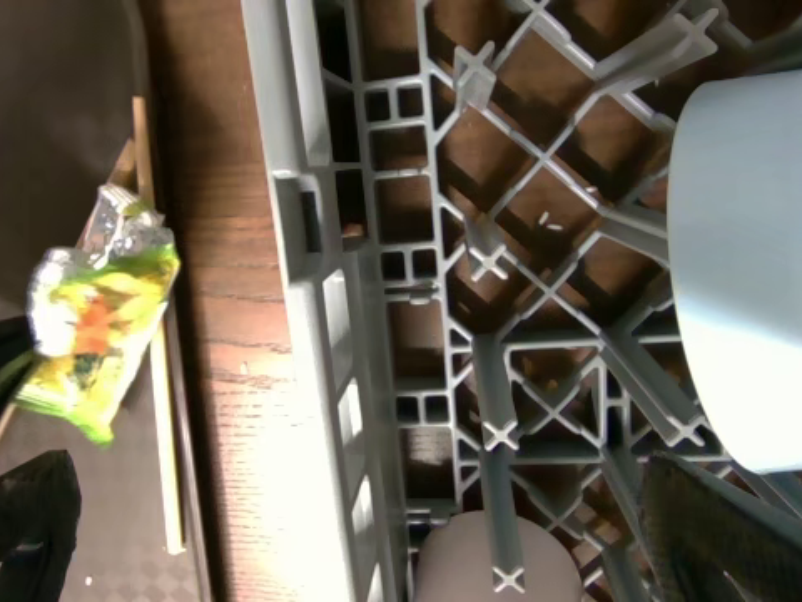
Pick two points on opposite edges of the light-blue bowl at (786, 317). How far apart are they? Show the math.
Actual size ≈ 10.4 cm
Edge pixels: (786, 72), (786, 470)
Size in the image = 470 - 72 = 398 px
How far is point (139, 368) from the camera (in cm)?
28.4
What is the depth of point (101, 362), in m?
0.25
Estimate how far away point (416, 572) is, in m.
0.26
